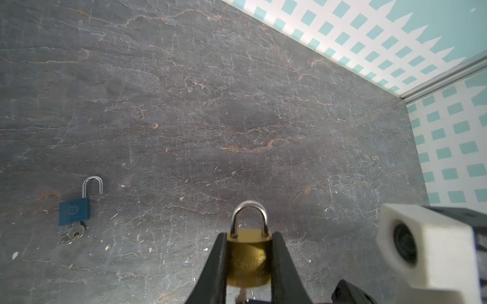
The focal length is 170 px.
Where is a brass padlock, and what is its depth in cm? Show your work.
Location: (249, 244)
Edge pixels: (227, 244), (271, 244)
Size in pixels = 271 - 227 = 44 px
Real size ≈ 2.1 cm
Depth = focal length × real size / size in pixels = 170 × 2.1 / 44 = 8.1 cm
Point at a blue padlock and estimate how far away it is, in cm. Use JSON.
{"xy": [73, 209], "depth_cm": 19.6}
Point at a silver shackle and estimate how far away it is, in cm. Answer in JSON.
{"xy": [92, 177], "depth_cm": 21.4}
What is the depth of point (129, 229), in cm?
21.8
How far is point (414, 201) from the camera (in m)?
0.455
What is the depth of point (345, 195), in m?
0.369
